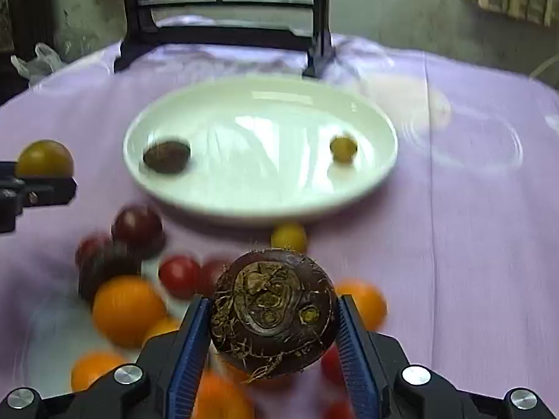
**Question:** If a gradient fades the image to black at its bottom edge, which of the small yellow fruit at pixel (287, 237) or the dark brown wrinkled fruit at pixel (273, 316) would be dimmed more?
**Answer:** the dark brown wrinkled fruit

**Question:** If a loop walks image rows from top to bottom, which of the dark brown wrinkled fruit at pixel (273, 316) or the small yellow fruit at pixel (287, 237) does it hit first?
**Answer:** the small yellow fruit

